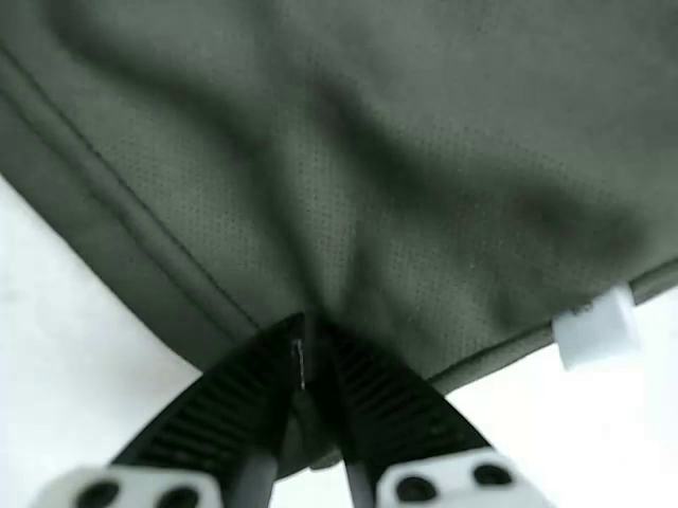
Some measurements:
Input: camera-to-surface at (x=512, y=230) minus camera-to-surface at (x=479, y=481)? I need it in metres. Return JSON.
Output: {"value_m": 0.039}
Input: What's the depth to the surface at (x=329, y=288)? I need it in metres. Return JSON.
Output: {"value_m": 0.122}
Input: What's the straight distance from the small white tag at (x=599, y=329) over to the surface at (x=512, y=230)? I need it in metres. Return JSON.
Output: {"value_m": 0.032}
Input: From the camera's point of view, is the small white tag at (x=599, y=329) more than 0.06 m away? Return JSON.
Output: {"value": true}
